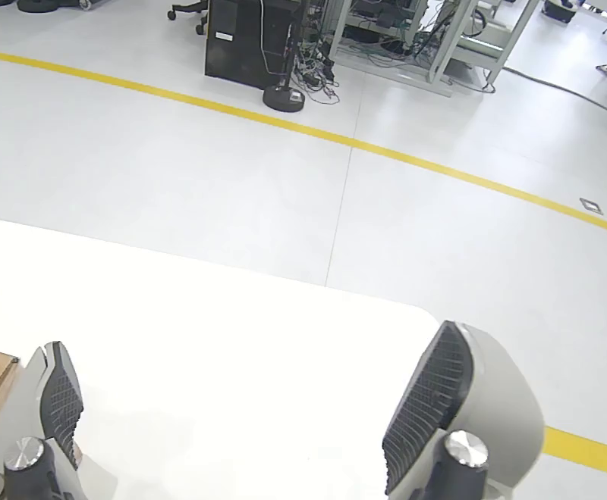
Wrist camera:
Prompt: What's the depth to the spot at (428, 117)?
Response: 2.72 metres

Prompt: What's the depth to the spot at (295, 149)?
Response: 2.03 metres

Prompt: What's the depth to the spot at (195, 109)?
Response: 2.08 metres

Prompt: What's the depth to the spot at (379, 144)?
Response: 2.29 metres

Prompt: What's the depth to the spot at (314, 300)?
Response: 0.46 metres

Prompt: What's the depth to the spot at (255, 387)?
Response: 0.36 metres

